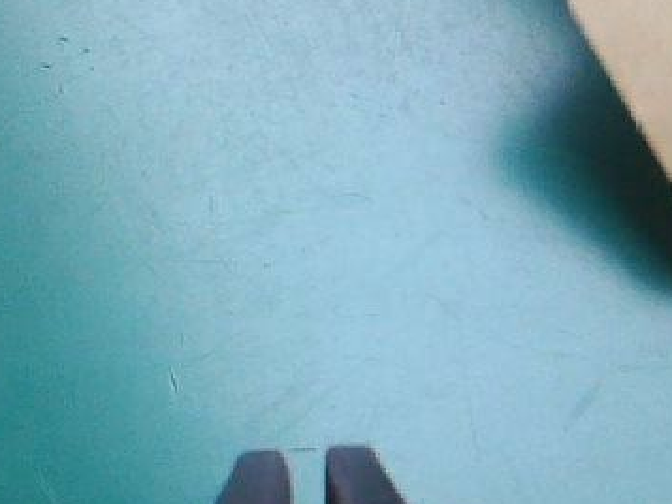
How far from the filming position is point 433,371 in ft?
1.074

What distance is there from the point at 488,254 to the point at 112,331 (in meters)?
0.139

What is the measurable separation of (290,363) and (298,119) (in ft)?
0.317

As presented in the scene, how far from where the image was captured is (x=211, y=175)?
35.0 cm

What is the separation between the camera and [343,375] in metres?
0.326

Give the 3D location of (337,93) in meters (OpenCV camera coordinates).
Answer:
(0.001, -0.062, 0.364)

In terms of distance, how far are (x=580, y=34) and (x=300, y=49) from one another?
111 mm

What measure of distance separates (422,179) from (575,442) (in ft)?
0.359

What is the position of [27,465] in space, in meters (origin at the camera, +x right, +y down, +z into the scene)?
(-0.104, 0.072, 0.311)

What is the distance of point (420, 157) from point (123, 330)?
0.421 feet

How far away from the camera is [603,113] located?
1.195 ft

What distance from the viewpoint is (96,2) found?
37.3 cm

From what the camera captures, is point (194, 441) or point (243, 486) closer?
point (243, 486)

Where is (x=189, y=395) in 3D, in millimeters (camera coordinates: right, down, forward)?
(-51, 50, 321)

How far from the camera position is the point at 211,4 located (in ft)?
1.229

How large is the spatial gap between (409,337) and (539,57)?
126 mm

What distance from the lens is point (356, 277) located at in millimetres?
338

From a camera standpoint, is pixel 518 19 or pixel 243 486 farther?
pixel 518 19

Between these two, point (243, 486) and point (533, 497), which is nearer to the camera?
point (243, 486)

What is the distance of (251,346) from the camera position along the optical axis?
328 millimetres

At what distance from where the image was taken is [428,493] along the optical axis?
313mm
